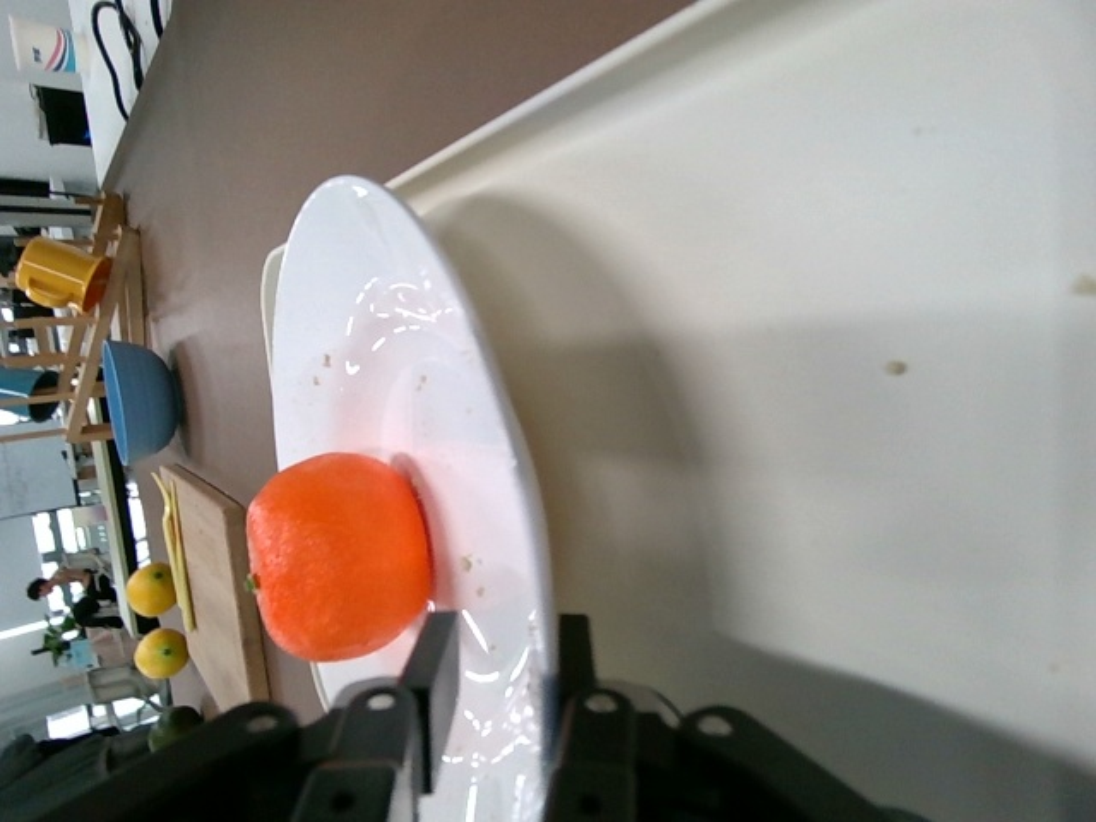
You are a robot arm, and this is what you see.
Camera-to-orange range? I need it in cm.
20.7 centimeters

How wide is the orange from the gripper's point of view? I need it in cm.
5.9 centimeters

